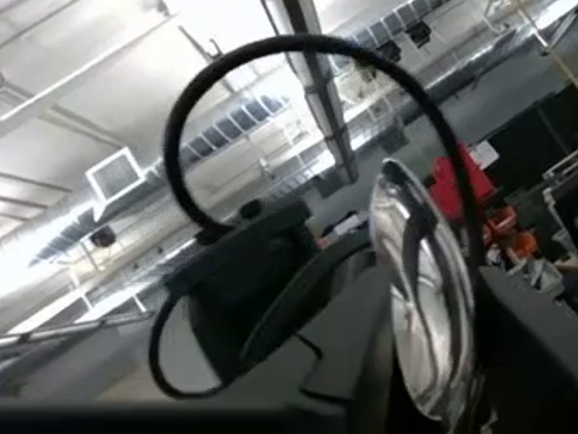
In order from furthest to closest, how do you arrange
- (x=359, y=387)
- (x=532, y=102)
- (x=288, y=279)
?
1. (x=532, y=102)
2. (x=288, y=279)
3. (x=359, y=387)

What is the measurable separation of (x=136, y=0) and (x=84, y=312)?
2.860 meters

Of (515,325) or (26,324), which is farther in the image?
(26,324)

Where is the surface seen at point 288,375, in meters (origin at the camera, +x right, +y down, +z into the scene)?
(0.000, 0.018, 0.065)

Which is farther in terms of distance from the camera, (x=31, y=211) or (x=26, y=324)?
(x=26, y=324)

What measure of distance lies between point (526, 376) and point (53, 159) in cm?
419.3

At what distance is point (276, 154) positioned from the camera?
183.73 inches

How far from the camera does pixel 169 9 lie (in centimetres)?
315.0

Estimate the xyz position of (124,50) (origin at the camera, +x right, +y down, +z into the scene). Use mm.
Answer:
(-904, -938, 3225)

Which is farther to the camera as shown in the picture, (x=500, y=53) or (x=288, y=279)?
(x=500, y=53)

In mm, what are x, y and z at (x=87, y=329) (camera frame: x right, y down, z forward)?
(-1735, 979, 5199)

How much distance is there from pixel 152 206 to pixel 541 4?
3.776 metres

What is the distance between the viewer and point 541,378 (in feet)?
0.231

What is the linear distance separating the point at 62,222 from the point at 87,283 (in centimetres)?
73.7

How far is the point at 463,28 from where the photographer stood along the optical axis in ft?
14.683

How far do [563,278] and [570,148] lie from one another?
270.7 cm

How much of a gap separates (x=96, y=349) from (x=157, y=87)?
2.549 meters

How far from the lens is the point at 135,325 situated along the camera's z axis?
16.820ft

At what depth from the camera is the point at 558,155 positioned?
4453 millimetres

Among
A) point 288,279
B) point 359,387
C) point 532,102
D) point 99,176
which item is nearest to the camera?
point 359,387

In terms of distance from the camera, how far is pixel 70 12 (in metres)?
2.945

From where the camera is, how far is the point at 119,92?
3.685 metres

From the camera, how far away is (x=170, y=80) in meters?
3.806
